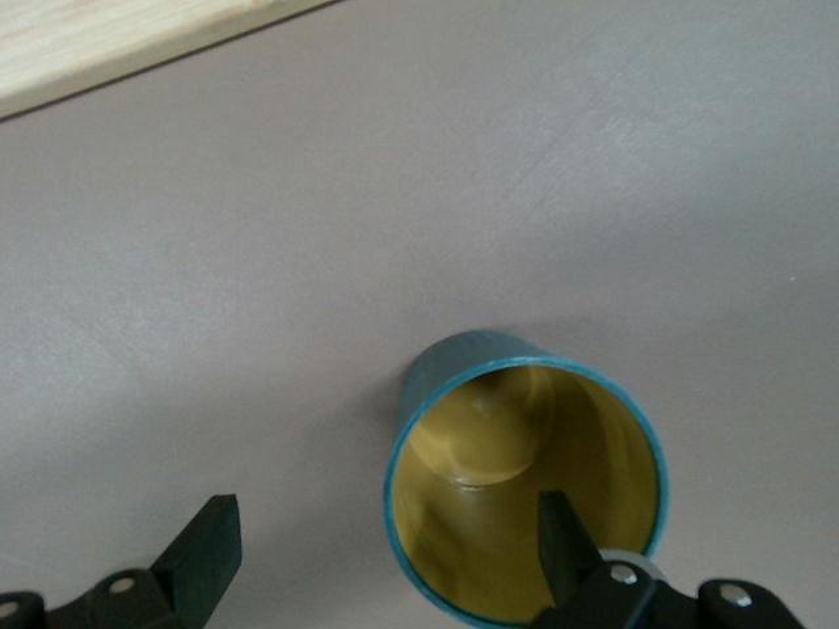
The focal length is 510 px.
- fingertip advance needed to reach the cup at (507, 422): 7.1 cm
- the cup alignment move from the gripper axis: 5.1 cm to the right / 0.2 cm up
